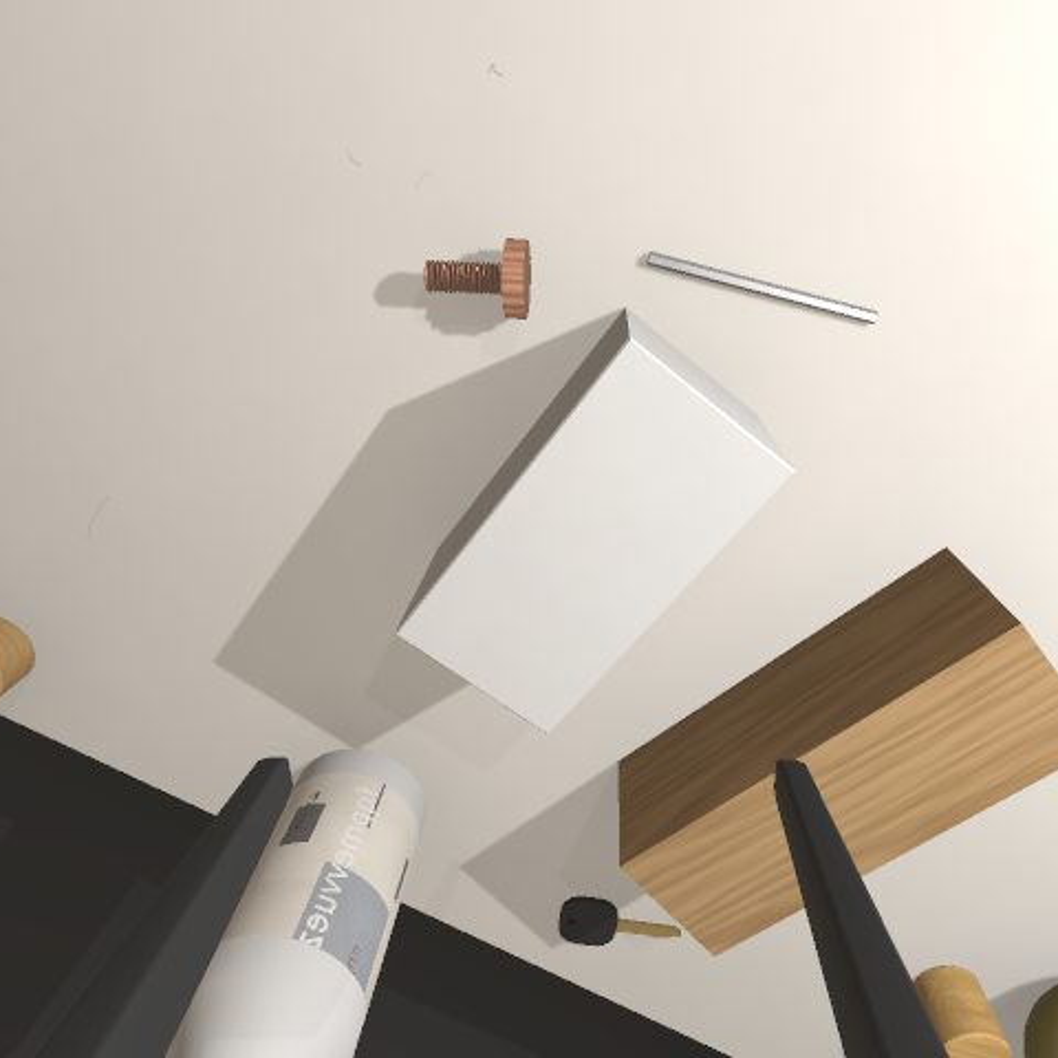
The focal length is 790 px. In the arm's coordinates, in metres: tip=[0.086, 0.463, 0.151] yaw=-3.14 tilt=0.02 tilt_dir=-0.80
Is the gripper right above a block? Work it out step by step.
Block: at (594, 525)
Going straight down, the gripper lands at: (570, 497)
Offset right in the picture ≈ 0.007 m
Offset up in the picture ≈ -0.008 m
Picture right, in the arm's axes = (cos(yaw), sin(yaw)) = (cos(-3.14), sin(-3.14)) = (-1.000, -0.002)
Picture up, in the arm's axes = (-sin(yaw), cos(yaw)) = (0.002, -1.000)
Move = offset right × picture right + offset up × picture up = 0.007 × (-1.000, -0.002) + (-0.008) × (0.002, -1.000) = (-0.007, 0.008) m
New position = tip + move = (0.086, 0.463) + (-0.007, 0.008) = (0.079, 0.471) m
Length of the move = √((-0.007)² + 0.008²) = 0.011 m
Lined up (within 0.02 m)? 0.011 < 0.02, so yes
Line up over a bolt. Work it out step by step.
Bolt: at (490, 278)
Going straight down, the gripper lands at: (570, 497)
Offset right in the picture ≈ -0.026 m
Offset up in the picture ≈ 0.053 m
Picture right, in the arm's axes = (cos(yaw), sin(yaw)) = (cos(-3.14), sin(-3.14)) = (-1.000, -0.002)
Picture up, in the arm's axes = (-sin(yaw), cos(yaw)) = (0.002, -1.000)
Move = offset right × picture right + offset up × picture up = -0.026 × (-1.000, -0.002) + 0.053 × (0.002, -1.000) = (0.026, -0.053) m
New position = tip + move = (0.086, 0.463) + (0.026, -0.053) = (0.112, 0.410) m
Length of the move = √(0.026² + (-0.053)²) = 0.059 m
Already lined up (within 0.02 m)? 0.059 ≥ 0.02, so no
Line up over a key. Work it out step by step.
Key: at (602, 922)
Going straight down, the gripper lands at: (570, 497)
Offset right in the picture ≈ 0.010 m
Offset up in the picture ≈ -0.229 m
Picture right, in the arm's axes = (cos(yaw), sin(yaw)) = (cos(-3.14), sin(-3.14)) = (-1.000, -0.002)
Picture up, in the arm's axes = (-sin(yaw), cos(yaw)) = (0.002, -1.000)
Move = offset right × picture right + offset up × picture up = 0.010 × (-1.000, -0.002) + (-0.229) × (0.002, -1.000) = (-0.010, 0.229) m
New position = tip + move = (0.086, 0.463) + (-0.010, 0.229) = (0.076, 0.692) m
Length of the move = √((-0.010)² + 0.229²) = 0.229 m
Already lined up (within 0.02 m)? 0.229 ≥ 0.02, so no
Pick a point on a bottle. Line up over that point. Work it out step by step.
Bottle: at (311, 918)
Going straight down, the gripper lands at: (570, 497)
Offset right in the picture ≈ -0.084 m
Offset up in the picture ≈ -0.139 m
Picture right, in the arm's axes = (cos(yaw), sin(yaw)) = (cos(-3.14), sin(-3.14)) = (-1.000, -0.002)
Picture up, in the arm's axes = (-sin(yaw), cos(yaw)) = (0.002, -1.000)
Move = offset right × picture right + offset up × picture up = -0.084 × (-1.000, -0.002) + (-0.139) × (0.002, -1.000) = (0.084, 0.139) m
New position = tip + move = (0.086, 0.463) + (0.084, 0.139) = (0.170, 0.602) m
Length of the move = √(0.084² + 0.139²) = 0.162 m
Already lined up (within 0.02 m)? 0.162 ≥ 0.02, so no
